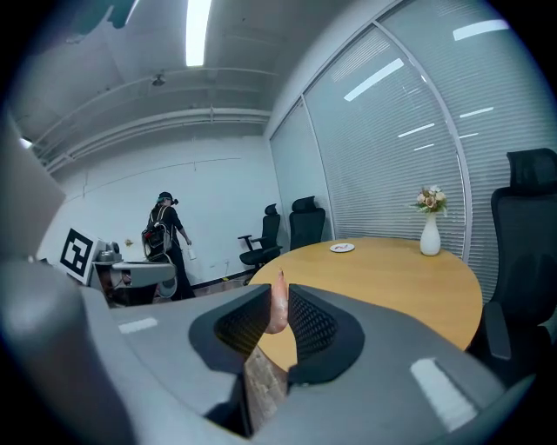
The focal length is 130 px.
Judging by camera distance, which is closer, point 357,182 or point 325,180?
point 357,182

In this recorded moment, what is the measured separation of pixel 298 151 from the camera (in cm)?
155.1

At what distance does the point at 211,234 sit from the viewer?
205.9 centimetres

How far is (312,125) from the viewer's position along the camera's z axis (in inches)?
47.72

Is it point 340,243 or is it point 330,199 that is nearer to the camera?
point 340,243

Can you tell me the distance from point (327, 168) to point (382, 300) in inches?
47.46

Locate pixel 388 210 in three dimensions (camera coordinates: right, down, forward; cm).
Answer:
(77.4, -6.9, 77.7)

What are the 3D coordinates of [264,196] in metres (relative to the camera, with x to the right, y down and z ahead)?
(-0.289, -0.434, 2.372)

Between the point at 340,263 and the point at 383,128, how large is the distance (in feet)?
3.078

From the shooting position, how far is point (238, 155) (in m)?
2.201

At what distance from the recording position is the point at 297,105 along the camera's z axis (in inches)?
52.22

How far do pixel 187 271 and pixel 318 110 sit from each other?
9.606ft

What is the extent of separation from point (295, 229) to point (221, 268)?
1.503 m

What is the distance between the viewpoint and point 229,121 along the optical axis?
1789 mm

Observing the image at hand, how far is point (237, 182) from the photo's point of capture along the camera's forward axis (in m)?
2.204

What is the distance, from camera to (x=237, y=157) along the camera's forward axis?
2194 millimetres

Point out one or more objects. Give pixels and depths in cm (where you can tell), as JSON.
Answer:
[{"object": "pale pink shrimp", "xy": [277, 304], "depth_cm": 10.2}, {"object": "plate", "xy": [340, 247], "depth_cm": 80.9}, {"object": "person", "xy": [181, 270]}]

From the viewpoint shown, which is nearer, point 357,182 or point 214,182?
point 357,182
